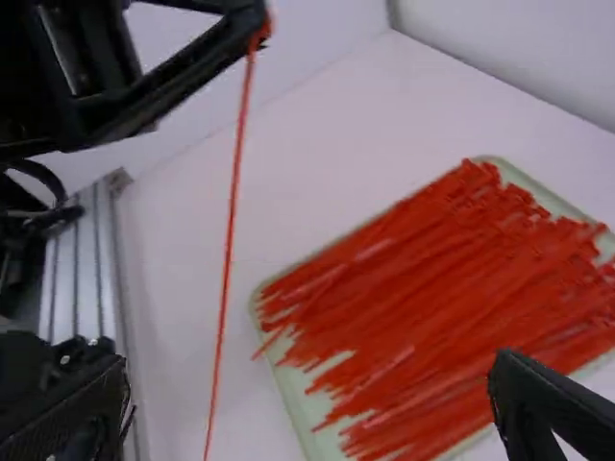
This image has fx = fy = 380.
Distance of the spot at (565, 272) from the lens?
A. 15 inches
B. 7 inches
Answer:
A. 15 inches
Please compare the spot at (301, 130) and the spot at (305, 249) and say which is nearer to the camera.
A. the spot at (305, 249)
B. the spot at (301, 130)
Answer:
A. the spot at (305, 249)
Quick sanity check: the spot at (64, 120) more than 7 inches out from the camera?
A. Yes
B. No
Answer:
B. No
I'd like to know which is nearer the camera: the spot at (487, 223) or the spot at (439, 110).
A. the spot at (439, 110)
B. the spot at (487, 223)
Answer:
B. the spot at (487, 223)
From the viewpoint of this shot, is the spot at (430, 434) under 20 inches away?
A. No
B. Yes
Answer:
B. Yes
